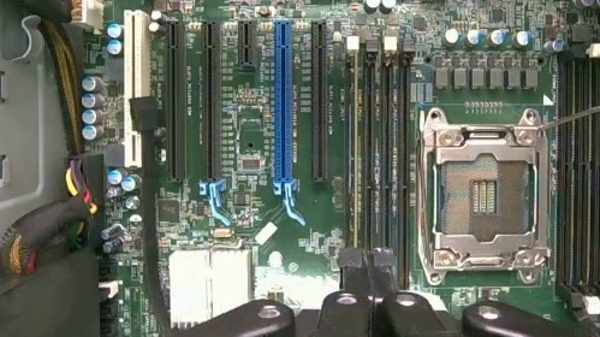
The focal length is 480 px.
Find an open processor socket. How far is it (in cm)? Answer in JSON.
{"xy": [485, 189], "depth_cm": 27.4}
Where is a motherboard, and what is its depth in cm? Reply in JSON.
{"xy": [255, 184], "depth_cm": 27.3}
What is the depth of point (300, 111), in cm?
27.3
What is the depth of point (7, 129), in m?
0.218
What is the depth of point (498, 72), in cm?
27.0
